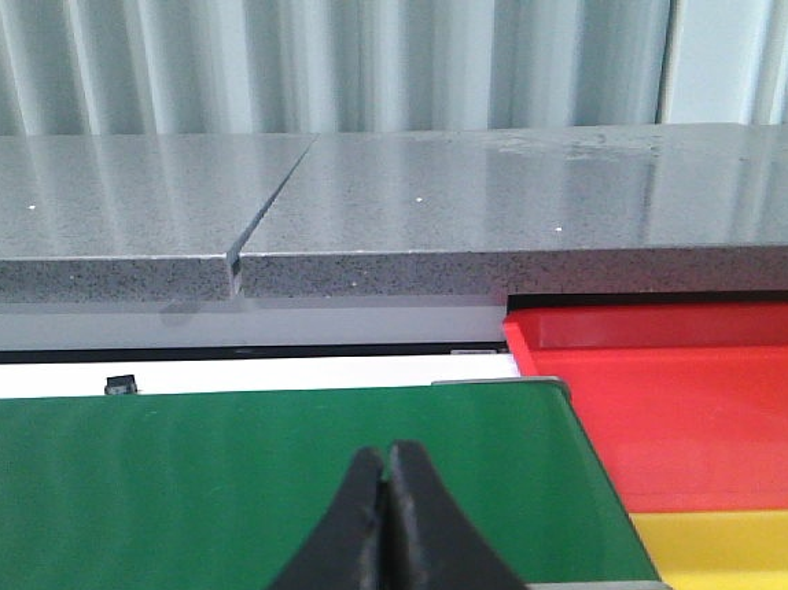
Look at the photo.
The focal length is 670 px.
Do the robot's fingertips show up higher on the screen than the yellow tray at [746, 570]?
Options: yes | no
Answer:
yes
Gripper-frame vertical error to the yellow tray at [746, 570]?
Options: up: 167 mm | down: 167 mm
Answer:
down: 167 mm
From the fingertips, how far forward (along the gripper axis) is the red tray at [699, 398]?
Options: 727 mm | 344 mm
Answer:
344 mm
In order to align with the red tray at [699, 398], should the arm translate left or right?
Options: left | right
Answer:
right
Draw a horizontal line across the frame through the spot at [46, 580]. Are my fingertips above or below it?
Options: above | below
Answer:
above
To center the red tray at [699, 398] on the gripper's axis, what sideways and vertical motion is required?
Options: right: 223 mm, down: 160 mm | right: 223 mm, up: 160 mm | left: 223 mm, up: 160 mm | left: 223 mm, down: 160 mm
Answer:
right: 223 mm, down: 160 mm
